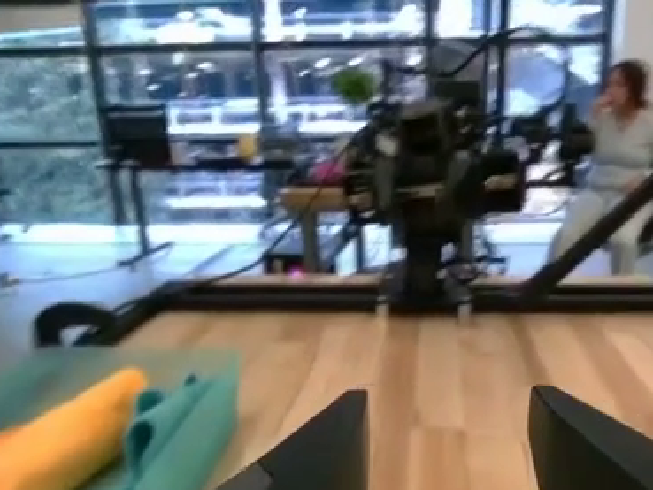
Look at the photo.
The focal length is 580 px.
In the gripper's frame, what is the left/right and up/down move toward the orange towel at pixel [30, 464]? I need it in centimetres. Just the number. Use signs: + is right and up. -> -24.7, -16.4
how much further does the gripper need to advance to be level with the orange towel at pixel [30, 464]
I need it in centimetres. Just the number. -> 21.7
